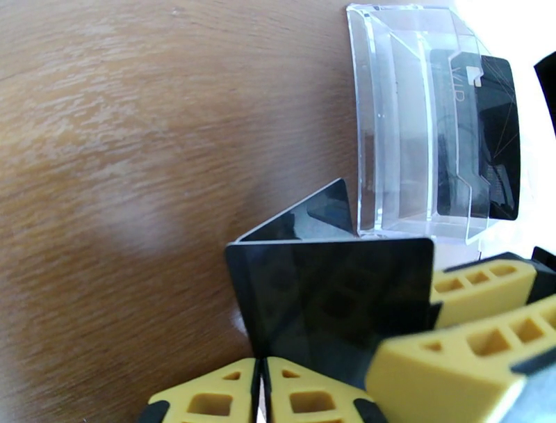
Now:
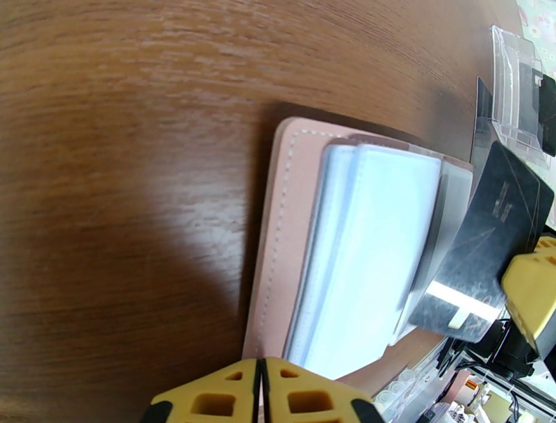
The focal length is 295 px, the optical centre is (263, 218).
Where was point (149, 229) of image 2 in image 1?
moved
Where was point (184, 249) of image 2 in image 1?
moved
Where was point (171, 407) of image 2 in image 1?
on the gripper
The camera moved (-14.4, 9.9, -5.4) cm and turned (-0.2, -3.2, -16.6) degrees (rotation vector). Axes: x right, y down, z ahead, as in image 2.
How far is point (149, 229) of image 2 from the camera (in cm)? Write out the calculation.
Same point in image 1: it moved, so can't triangulate
Depth ≈ 6.0 cm
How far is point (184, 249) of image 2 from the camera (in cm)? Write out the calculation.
Same point in image 1: it moved, so can't triangulate
Depth ≈ 6.6 cm
